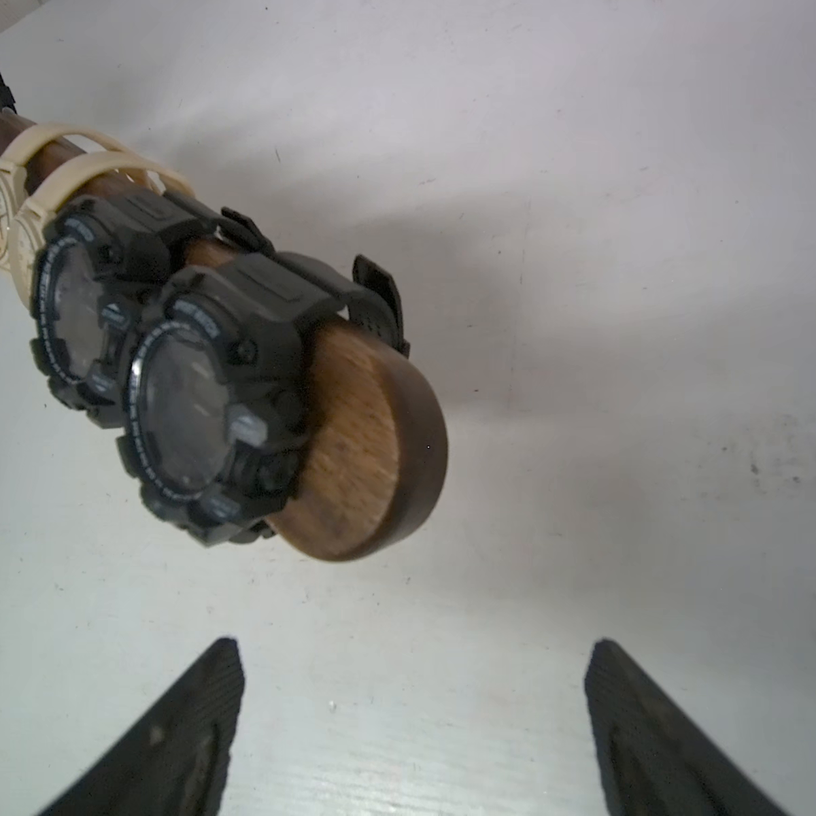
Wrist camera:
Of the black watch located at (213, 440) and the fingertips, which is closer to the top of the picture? The black watch located at (213, 440).
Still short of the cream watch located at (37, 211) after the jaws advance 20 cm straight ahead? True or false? False.
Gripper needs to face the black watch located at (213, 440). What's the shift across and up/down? Left by 4.3 cm / up by 3.6 cm.
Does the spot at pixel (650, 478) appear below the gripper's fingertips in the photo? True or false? False.
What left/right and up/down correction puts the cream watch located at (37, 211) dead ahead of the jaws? Left by 12.6 cm / up by 7.4 cm.
